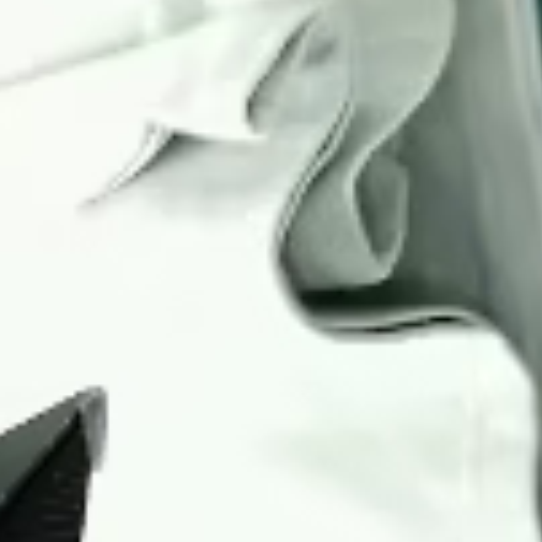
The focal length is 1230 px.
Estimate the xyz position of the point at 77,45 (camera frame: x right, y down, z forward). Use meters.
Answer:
(-0.050, -0.059, 0.320)

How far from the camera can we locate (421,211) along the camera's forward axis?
27.0cm

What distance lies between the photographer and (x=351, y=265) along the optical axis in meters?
0.263

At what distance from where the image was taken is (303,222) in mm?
261

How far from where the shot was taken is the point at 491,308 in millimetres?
264

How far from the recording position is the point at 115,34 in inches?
12.24

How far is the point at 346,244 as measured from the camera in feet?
0.855

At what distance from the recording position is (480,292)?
265 mm

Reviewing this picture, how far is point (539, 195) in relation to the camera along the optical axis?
25.2 cm

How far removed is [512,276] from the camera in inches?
10.21
